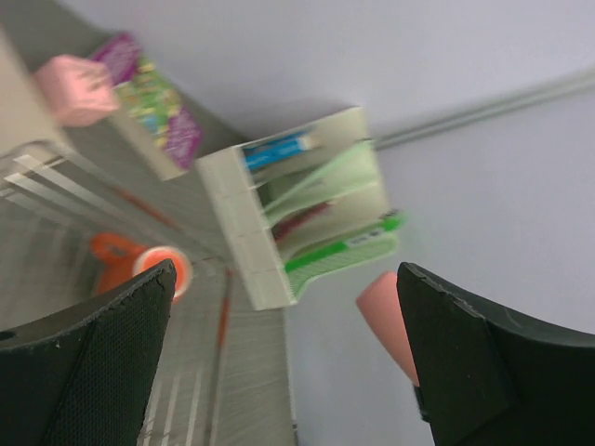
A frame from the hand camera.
If I put my fingers on the right side of the pink cup @ (x=378, y=306), from the camera's view, are they between the pink cup @ (x=378, y=306) and the smooth orange cup @ (x=125, y=257)?
=> No.
If the pink cup @ (x=378, y=306) tows the smooth orange cup @ (x=125, y=257) behind it, which way is the pair heading in the image, right or left?
=> Right.
